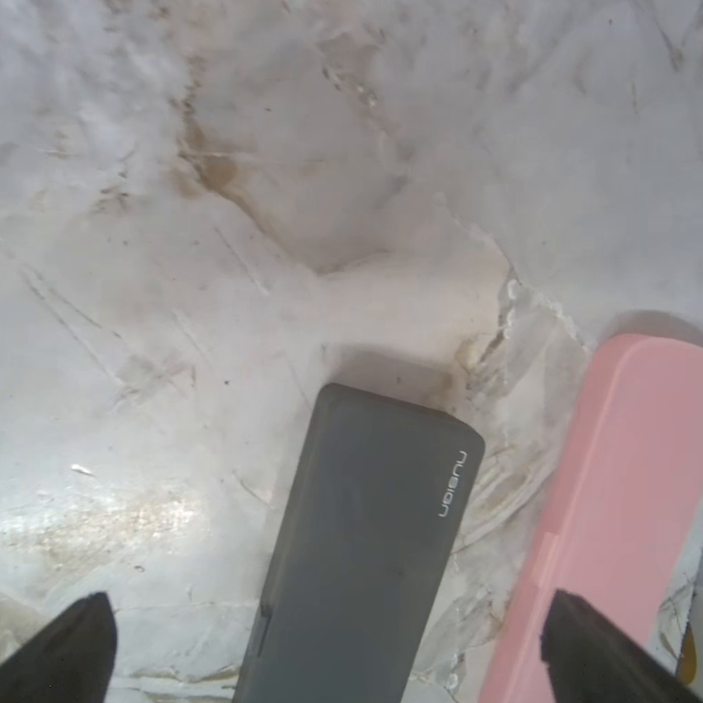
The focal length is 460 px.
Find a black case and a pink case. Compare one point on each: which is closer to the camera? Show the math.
Black case: at (389, 459), depth ≈ 17.9 cm
Pink case: at (644, 442), depth ≈ 21.7 cm
Depths: 17.9 < 21.7
Answer: black case
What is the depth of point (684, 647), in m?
0.342
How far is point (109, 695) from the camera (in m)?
0.199
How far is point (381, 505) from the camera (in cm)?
18.2
